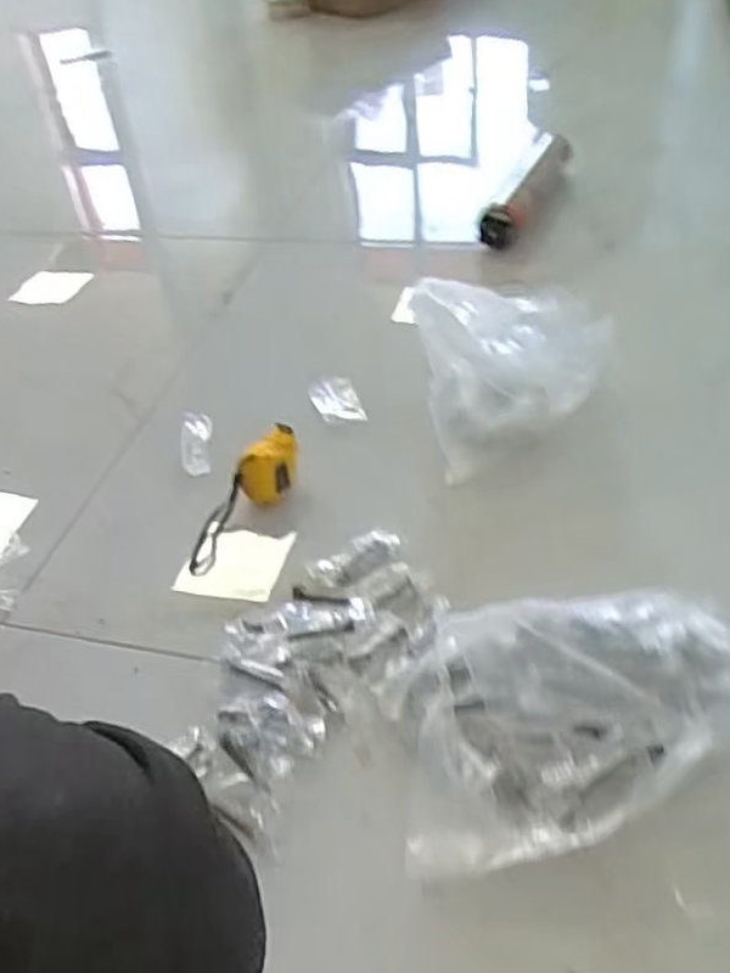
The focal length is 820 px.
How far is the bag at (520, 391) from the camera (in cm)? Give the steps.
Endpoints: (454, 280), (454, 485)
Actual span ≈ 22.6 cm
Span in pixels = 485 − 280 = 205 px
Depth = focal length × actual span ÷ span in pixels = 820 × 22.6 ÷ 205 = 90.4 cm
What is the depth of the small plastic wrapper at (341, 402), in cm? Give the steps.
Endpoints: (309, 387), (367, 420)
Actual span ≈ 8.2 cm
Span in pixels = √((367 − 309)² + (420 − 387)²) = 67 px
Depth = focal length × actual span ÷ span in pixels = 820 × 8.2 ÷ 67 = 100.4 cm
